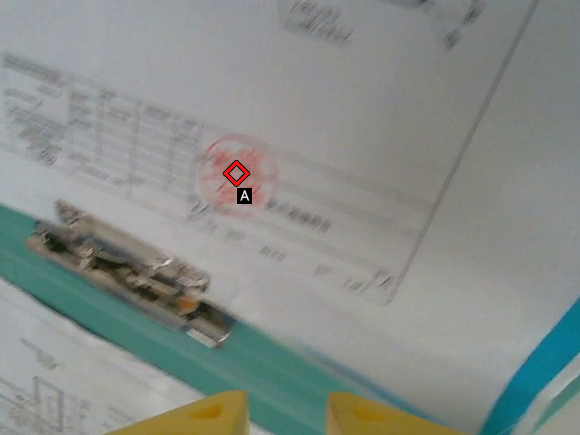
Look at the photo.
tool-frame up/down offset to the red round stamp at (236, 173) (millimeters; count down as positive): -38
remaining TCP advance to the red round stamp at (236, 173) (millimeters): 57
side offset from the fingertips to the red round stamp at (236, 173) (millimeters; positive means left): 16
